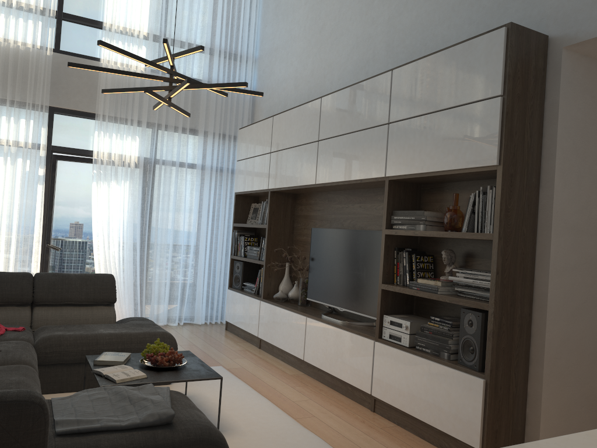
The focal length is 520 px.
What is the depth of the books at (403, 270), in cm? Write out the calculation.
Endpoints: (403, 251), (402, 285)
Actual span ≈ 24.6 cm
Apparent span = sqrt((403 - 402)^2 + (285 - 251)^2) = 34 px
Depth = focal length * actual span / apparent span = 520 * 24.6 / 34 = 376.2 cm
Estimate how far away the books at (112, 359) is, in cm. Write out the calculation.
Endpoints: (94, 359), (128, 359)
Actual span ≈ 21.7 cm
Apparent span = 128 - 94 = 34 px
Depth = focal length * actual span / apparent span = 520 * 21.7 / 34 = 331.9 cm
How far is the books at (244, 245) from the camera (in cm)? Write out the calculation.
Endpoints: (246, 234), (246, 257)
Actual span ≈ 27.6 cm
Apparent span = 257 - 234 = 23 px
Depth = focal length * actual span / apparent span = 520 * 27.6 / 23 = 624.0 cm
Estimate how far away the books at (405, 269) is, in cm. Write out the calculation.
Endpoints: (405, 248), (403, 286)
Actual span ≈ 27.6 cm
Apparent span = sqrt((405 - 403)^2 + (286 - 248)^2) = 38 px
Depth = focal length * actual span / apparent span = 520 * 27.6 / 38 = 377.7 cm
